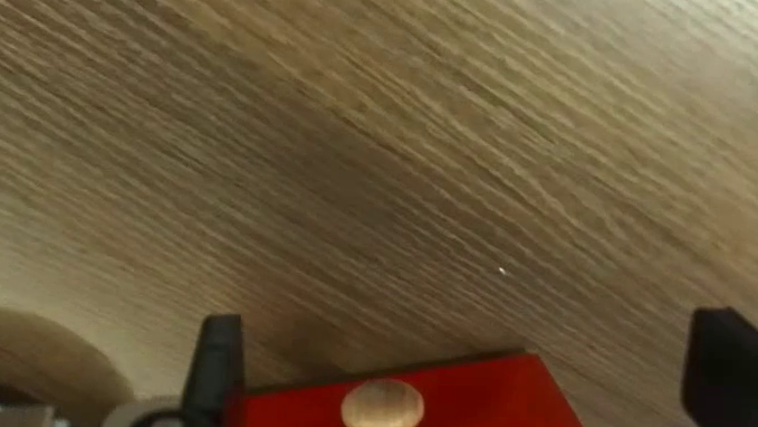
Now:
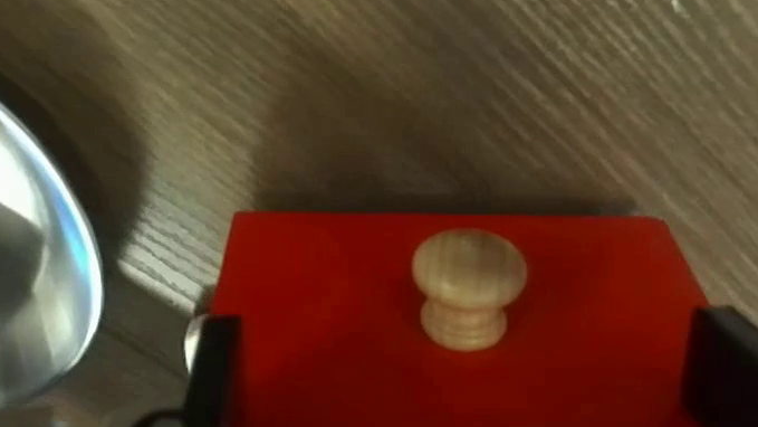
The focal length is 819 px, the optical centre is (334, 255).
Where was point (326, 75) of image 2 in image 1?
[271, 356]
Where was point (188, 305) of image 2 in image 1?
out of view
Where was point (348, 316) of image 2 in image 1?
out of view
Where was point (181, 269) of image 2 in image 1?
out of view
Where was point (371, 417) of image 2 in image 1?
out of view
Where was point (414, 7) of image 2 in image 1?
[323, 301]
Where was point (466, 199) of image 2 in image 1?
hidden
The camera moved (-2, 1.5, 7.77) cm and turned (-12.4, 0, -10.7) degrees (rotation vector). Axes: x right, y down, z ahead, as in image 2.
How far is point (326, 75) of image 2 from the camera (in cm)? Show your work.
Match in image 1: (271, 356)
Lens distortion: small
Corrected for the turn = (271, 356) rotated by (12.4, 0, 10.7) degrees = (270, 166)
Disparity in y = 166 − 75 = 91 px
Pixels from centre = 166 − 255 = -89 px
Depth = (focal length × move down − pixels from centre × move ahead) ÷ disparity = (819 × 1.5 − (-89) × 7.77) ÷ 91 = (1228.5 − (-691.53)) ÷ 91 = 1920.03 ÷ 91 = 21.1 cm
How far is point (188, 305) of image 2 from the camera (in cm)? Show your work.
Match in image 1: out of view, so can't triangulate
Depth ≈ 25.8 cm
